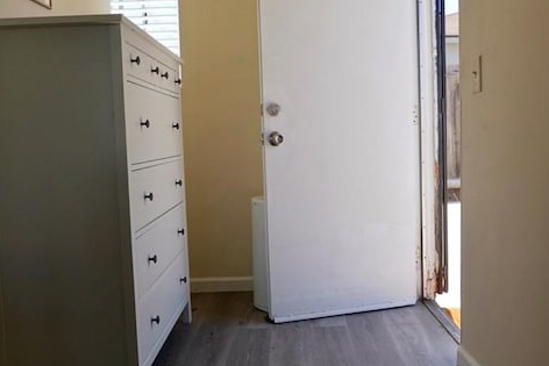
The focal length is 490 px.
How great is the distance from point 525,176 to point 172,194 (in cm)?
141

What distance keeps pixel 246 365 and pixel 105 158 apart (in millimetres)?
1004

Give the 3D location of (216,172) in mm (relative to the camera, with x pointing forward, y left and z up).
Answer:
(2874, 339, 63)

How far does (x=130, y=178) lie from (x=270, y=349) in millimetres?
1010

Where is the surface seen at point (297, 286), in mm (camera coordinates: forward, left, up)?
(2409, -112, -509)

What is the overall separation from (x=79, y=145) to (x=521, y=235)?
4.45ft

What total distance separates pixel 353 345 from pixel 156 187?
1073 mm

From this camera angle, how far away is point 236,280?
2.94 metres

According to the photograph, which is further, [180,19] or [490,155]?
[180,19]

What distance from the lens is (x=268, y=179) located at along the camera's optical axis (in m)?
2.34

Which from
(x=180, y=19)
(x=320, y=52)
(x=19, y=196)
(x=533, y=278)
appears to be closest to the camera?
(x=533, y=278)

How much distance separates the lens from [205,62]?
2.82 meters

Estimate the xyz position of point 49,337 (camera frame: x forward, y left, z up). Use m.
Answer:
(1.61, 0.73, -0.50)

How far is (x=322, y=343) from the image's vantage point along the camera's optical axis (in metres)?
2.15

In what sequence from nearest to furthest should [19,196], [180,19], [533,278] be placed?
1. [533,278]
2. [19,196]
3. [180,19]

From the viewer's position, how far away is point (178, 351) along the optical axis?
84.2 inches

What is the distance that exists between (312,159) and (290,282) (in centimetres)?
61

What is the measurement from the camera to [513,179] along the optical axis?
140 centimetres

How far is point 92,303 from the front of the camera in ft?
5.28

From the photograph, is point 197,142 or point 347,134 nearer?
point 347,134

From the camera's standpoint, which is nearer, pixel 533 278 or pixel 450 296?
pixel 533 278

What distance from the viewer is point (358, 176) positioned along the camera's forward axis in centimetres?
242

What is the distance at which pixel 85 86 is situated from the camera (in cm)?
154
